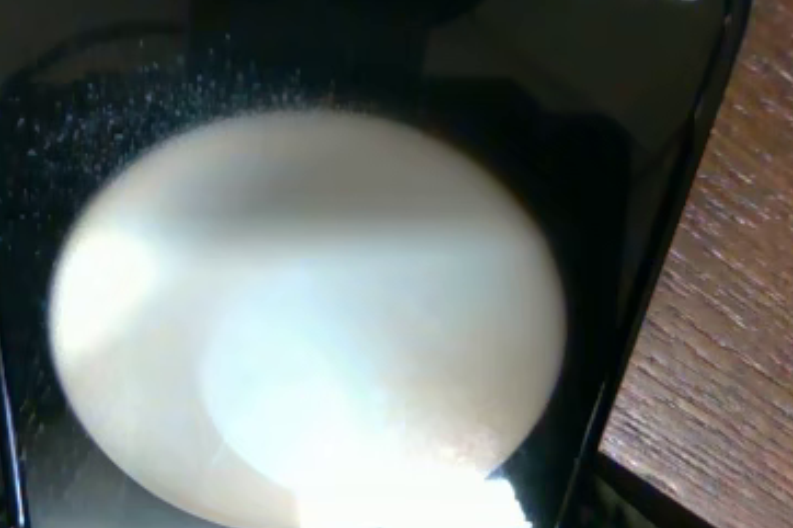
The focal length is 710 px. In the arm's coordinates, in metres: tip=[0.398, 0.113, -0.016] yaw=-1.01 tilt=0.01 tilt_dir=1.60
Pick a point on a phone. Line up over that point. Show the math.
Phone: pixel (323, 187)
Going straight down, the gripper lands at: (294, 484)
Offset right in the image ≈ 0.003 m
Offset up in the image ≈ 0.046 m
Image right, in the arm's axes = (cos(yaw), sin(yaw)) = (cos(-1.01), sin(-1.01)) = (0.532, -0.847)
Image up, in the arm's axes = (-sin(yaw), cos(yaw)) = (0.847, 0.532)
Move = offset right * image right + offset up * image up = 0.003 * (0.532, -0.847) + 0.046 * (0.847, 0.532) = (0.041, 0.022) m
Goal = tip + move = (0.398, 0.113) + (0.041, 0.022) = (0.439, 0.135) m
Length of the move = sqrt(0.041^2 + 0.022^2) = 0.047 m
Lined up before the move (within 0.02 m)? 0.047 >= 0.02, so no
